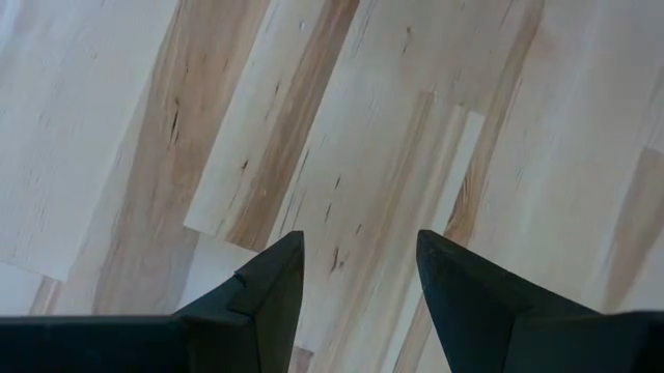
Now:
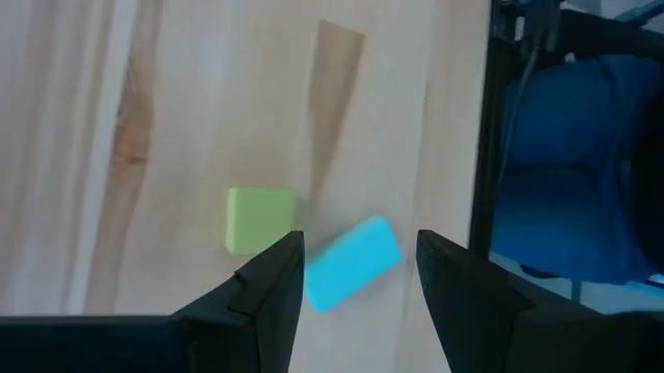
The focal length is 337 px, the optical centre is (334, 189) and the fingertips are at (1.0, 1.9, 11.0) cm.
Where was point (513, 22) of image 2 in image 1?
out of view
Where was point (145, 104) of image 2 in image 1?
[470, 216]
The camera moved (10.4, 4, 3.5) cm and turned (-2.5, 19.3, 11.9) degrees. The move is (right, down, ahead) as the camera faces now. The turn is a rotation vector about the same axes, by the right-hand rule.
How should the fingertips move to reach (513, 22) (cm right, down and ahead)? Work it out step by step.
Same point in image 1: out of view, so can't triangulate
Depth by eye ~ 24.8 cm
Right of the camera ~ 13.3 cm
Down from the camera ~ -12.5 cm
From the fingertips = (right, down, depth) - fingertips = (13.3, -12.5, 24.8) - (1.0, 1.9, 11.0) = (12.3, -14.4, 13.8) cm
If I closed now, would that point be between the fingertips? no
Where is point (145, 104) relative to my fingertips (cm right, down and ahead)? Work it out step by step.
Same point in image 1: (470, 216)
Lens distortion: small
With the camera's turn undone = (470, 216) rotated by (2.5, -19.3, -11.9) degrees = (351, 185)
Parallax in x = 351 - 145 = 206 px
Pixels from centre = 351 - 334 = 17 px
Depth = (focal length * move right - pixels from centre * move ahead) / parallax = (337 * 10.4 - 17 * 3.5) / 206 = (3504.8 - 59.5) / 206 = 3445.3 / 206 = 16.7 cm
Right of the camera = (x - centre x) * depth / focal length = (145 - 334) * 16.7 / 337 = -9.4 cm
Down from the camera = (y - centre y) * depth / focal length = (104 - 189) * 16.7 / 337 = -4.2 cm
From the fingertips = (right, down, depth) - fingertips = (-9.4, -4.2, 16.7) - (1.0, 1.9, 11.0) = (-10.4, -6.1, 5.7) cm
If I closed now, would that point be between the fingertips? no
